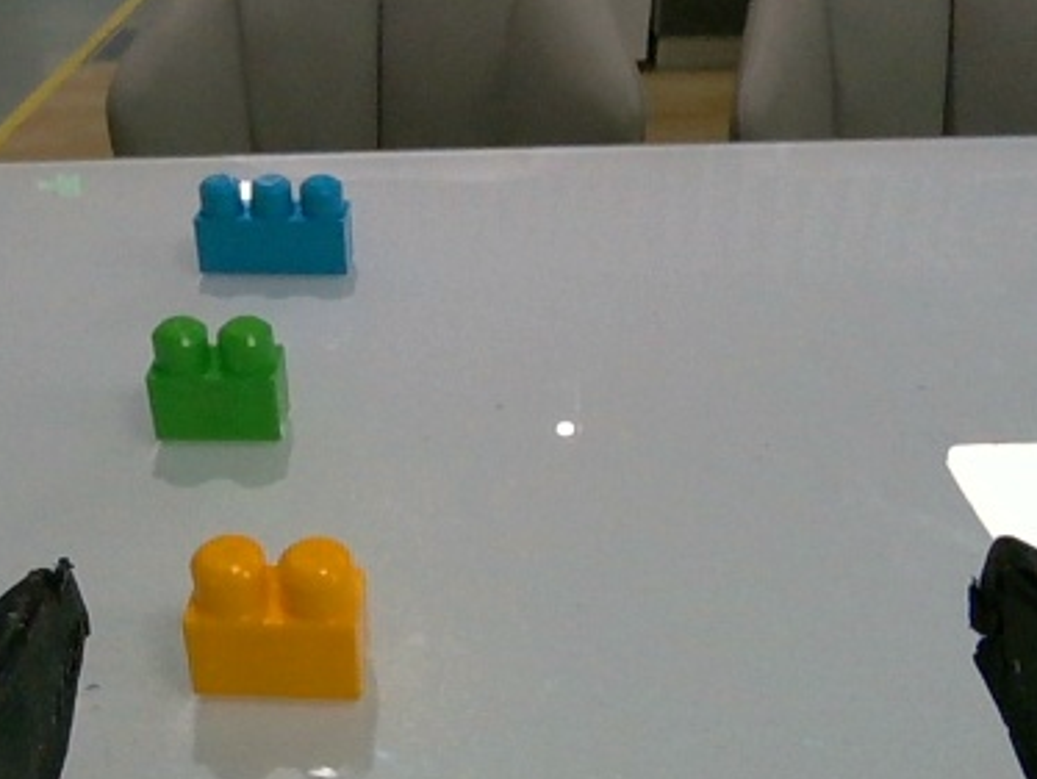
<question>Quick one: the yellow block at x=275, y=614 narrower than 20 cm? Write 1 for yes and 0 for no.</question>
<answer>1</answer>
<question>Can you tell whether the yellow block at x=275, y=614 is farther from the camera or closer to it than the blue brick at x=275, y=220?</question>
<answer>Closer</answer>
<question>With the green brick at x=217, y=383 as the fixed target, is the blue brick at x=275, y=220 moved down or up in the image?</question>
<answer>Down</answer>
<question>relative to the green brick at x=217, y=383, is the yellow block at x=275, y=614 down or up in the photo</question>
<answer>Down</answer>
